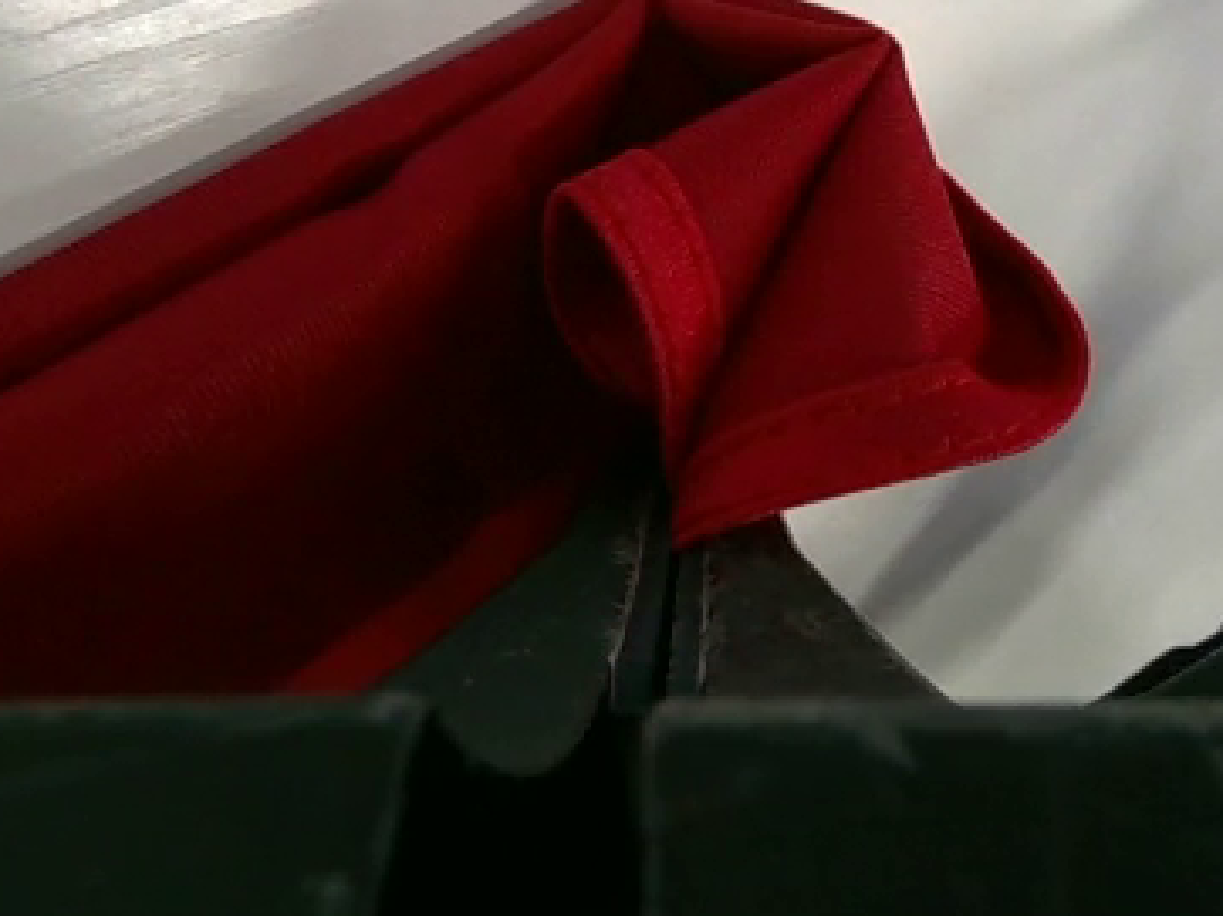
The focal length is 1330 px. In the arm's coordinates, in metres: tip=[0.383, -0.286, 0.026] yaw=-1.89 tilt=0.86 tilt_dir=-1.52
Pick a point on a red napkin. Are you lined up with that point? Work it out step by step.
Red napkin: at (234, 444)
Spot straight below the gripper: (603, 399)
Gap right in the picture ≈ -0.048 m
Gap up in the picture ≈ 0.030 m (measured parallel to the ground, though from here the point appears below the landing spot)
Picture right, in the arm's axes = (cos(yaw), sin(yaw)) = (cos(-1.89), sin(-1.89)) = (-0.314, -0.949)
Picture up, in the arm's axes = (-sin(yaw), cos(yaw)) = (0.949, -0.314)
Move = gap right × picture right + gap up × picture up = -0.048 × (-0.314, -0.949) + 0.030 × (0.949, -0.314) = (0.044, 0.036) m
New position = tip + move = (0.383, -0.286) + (0.044, 0.036) = (0.427, -0.250) m
Length of the move = √(0.044² + 0.036²) = 0.057 m
Lined up (within 0.02 m)? 0.057 ≥ 0.02, so no
